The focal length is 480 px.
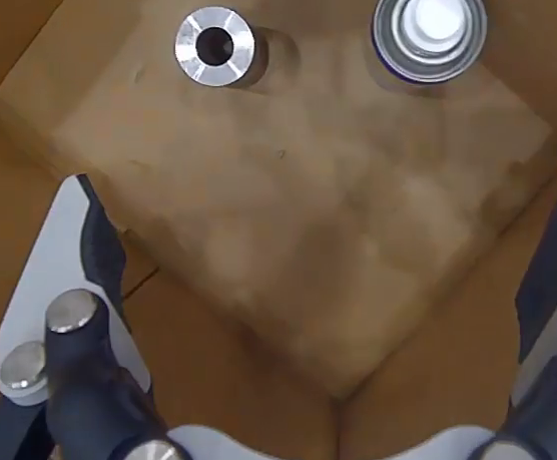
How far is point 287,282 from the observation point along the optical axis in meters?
0.31

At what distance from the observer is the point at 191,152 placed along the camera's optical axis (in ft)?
0.97

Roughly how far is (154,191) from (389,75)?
0.506ft

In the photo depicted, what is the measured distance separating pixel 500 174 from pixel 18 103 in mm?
289

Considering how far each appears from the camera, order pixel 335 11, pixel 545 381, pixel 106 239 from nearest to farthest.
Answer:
pixel 545 381 < pixel 106 239 < pixel 335 11

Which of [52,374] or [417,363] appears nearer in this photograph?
[52,374]

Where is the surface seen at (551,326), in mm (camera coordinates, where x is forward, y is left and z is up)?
(76, -43, -16)

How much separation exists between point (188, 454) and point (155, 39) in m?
0.26

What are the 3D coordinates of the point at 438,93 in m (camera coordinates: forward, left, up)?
(0.265, -0.090, 0.074)

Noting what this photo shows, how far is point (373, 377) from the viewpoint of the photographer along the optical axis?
1.027ft

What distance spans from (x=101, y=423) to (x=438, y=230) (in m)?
0.24

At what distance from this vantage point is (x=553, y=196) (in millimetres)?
257

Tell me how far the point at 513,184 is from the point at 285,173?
0.444 ft

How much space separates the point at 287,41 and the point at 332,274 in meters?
0.14

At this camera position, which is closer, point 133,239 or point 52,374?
point 52,374

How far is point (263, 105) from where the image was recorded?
28.2 centimetres

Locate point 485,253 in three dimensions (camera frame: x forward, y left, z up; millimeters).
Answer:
(285, -121, -18)

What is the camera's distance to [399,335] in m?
0.31

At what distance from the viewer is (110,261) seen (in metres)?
0.11

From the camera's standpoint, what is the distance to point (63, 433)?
0.255 ft

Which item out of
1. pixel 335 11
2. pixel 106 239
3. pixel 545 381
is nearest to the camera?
pixel 545 381

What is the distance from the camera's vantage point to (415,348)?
0.29 metres
